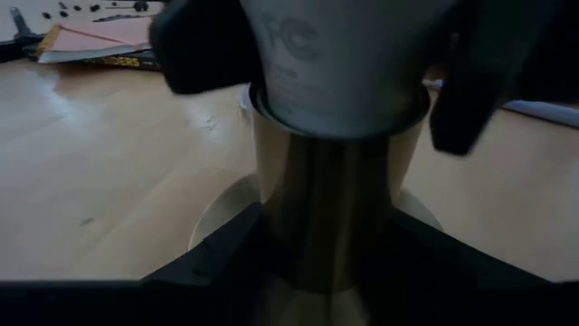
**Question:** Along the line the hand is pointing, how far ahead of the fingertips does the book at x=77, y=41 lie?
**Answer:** 27.2 cm

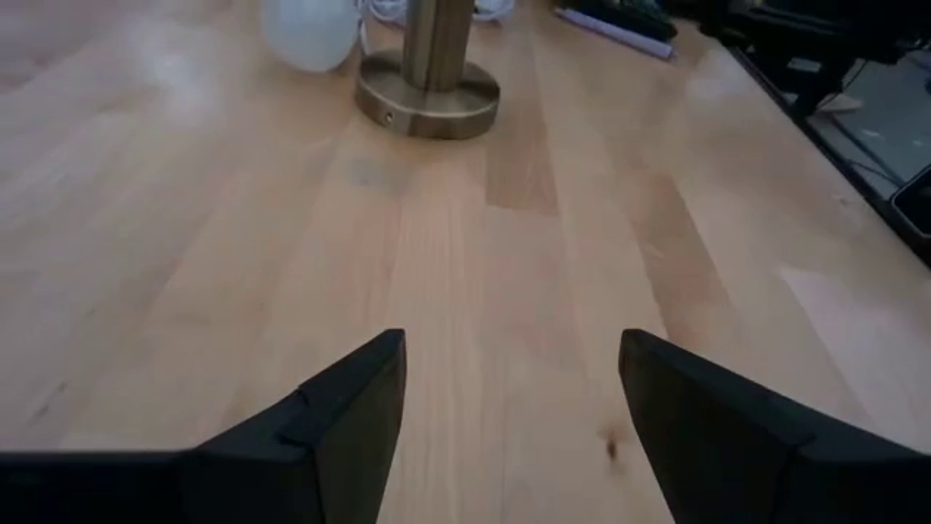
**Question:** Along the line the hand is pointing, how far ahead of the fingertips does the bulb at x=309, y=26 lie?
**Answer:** 22.5 cm

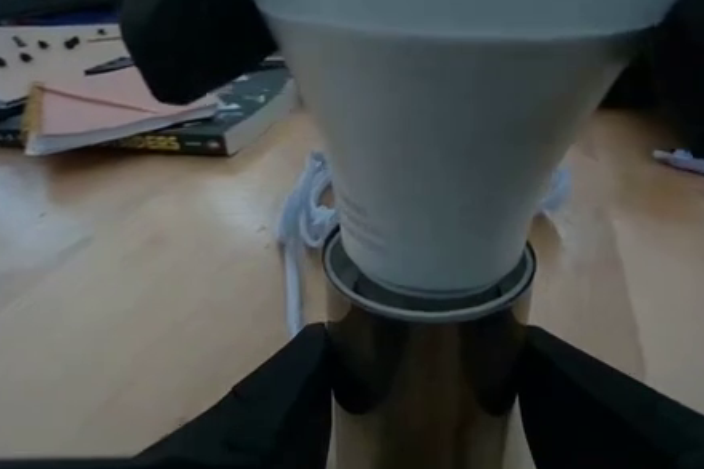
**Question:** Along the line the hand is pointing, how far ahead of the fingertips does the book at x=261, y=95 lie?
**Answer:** 33.8 cm

